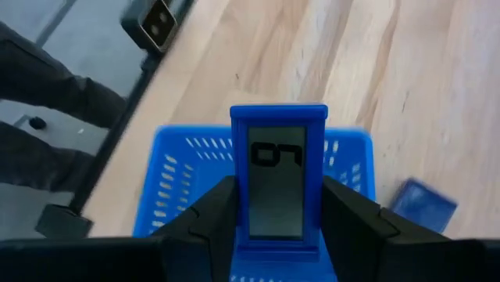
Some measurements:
If someone who confuses left with right were asked to point at the object on the right here, which would they point at, the grey display at pixel x=276, y=143 or the small blue block at pixel x=424, y=207? the grey display
After a vertical flip (top swapped with bottom), which half of the image would the small blue block at pixel x=424, y=207 be in, left or right? right
In the OpenGL convention, where the camera looks down the negative z axis, which object has a z value nearer to zero, the small blue block at pixel x=424, y=207 or the grey display at pixel x=276, y=143? the grey display
